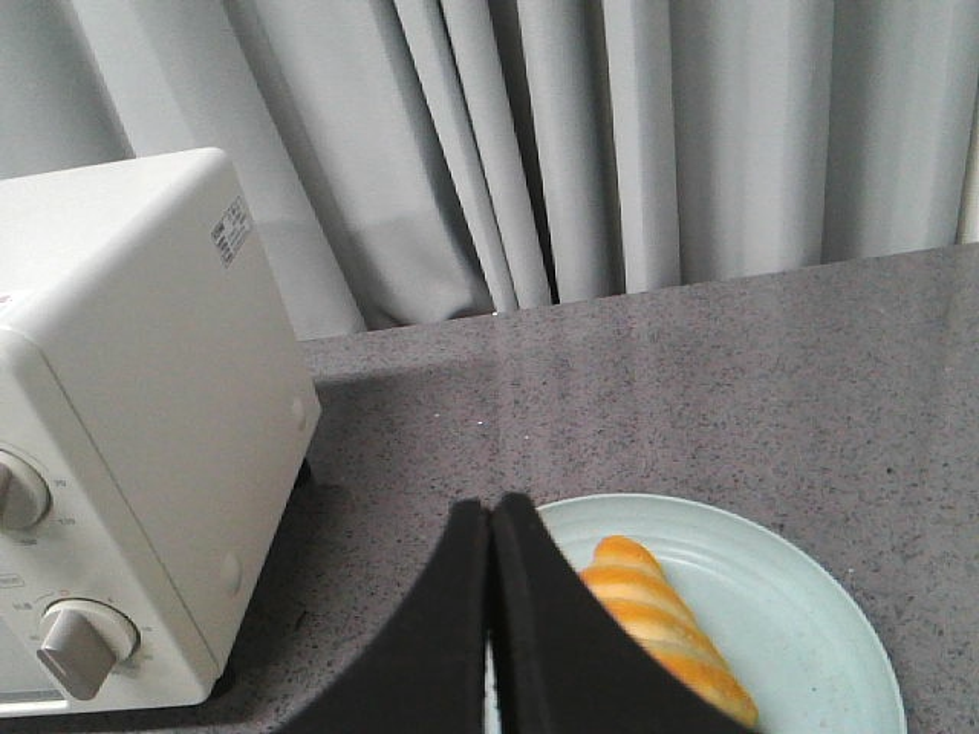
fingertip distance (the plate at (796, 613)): 26.2 centimeters
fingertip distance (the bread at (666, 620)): 20.6 centimeters
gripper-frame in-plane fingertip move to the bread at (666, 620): right by 6.9 centimeters and down by 13.3 centimeters
